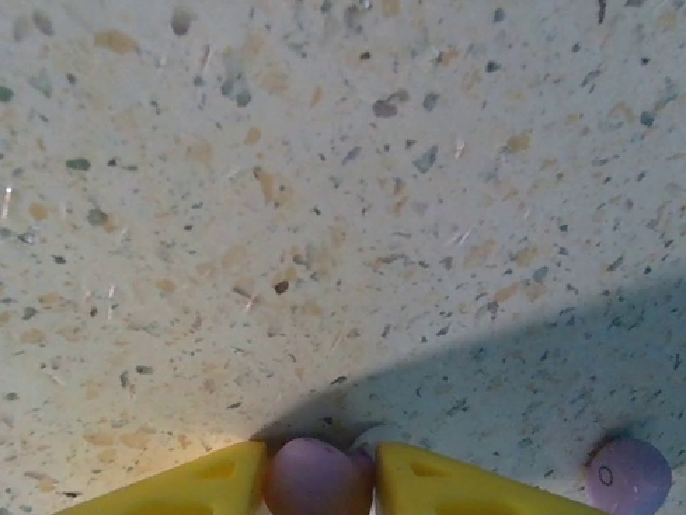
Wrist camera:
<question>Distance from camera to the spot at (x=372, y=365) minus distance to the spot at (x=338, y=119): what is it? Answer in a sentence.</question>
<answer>I'd say 24 mm.</answer>
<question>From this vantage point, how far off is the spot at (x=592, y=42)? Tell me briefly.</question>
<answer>Close to 73 mm.</answer>
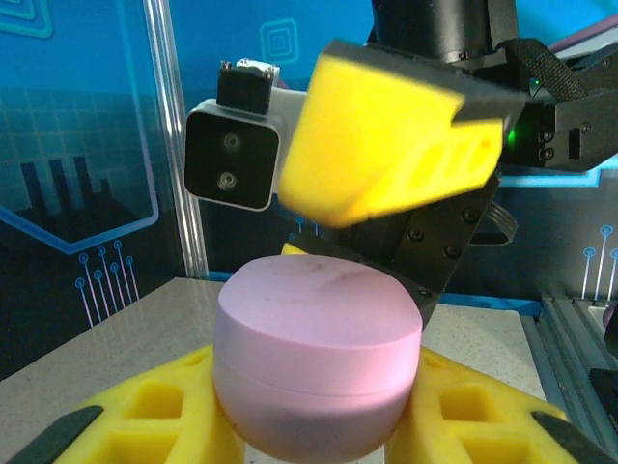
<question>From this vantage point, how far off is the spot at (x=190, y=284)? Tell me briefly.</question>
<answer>Close to 822 mm.</answer>
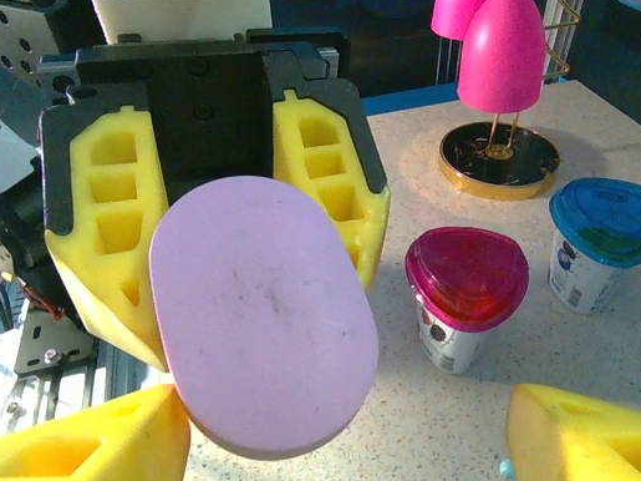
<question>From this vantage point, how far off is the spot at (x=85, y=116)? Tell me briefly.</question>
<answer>Close to 125 mm.</answer>
